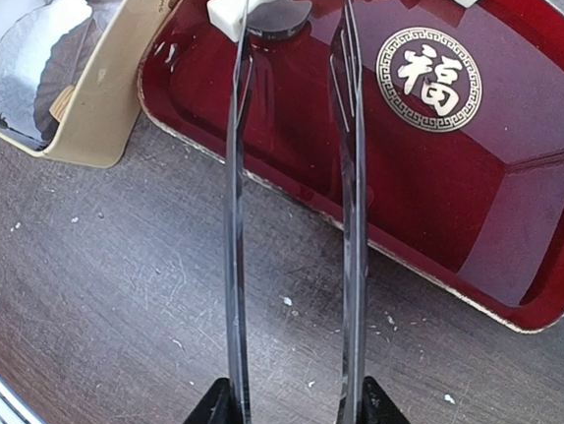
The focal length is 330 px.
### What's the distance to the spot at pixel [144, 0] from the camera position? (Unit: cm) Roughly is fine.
11 cm or so.

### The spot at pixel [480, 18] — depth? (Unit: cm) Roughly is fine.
Maybe 14 cm.

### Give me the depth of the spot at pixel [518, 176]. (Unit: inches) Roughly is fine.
About 5 in from the camera.

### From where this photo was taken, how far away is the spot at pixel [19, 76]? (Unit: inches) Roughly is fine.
6 in, roughly.

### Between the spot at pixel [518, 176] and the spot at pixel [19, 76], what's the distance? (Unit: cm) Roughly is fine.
Straight line: 30 cm.

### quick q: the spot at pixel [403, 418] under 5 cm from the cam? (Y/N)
N

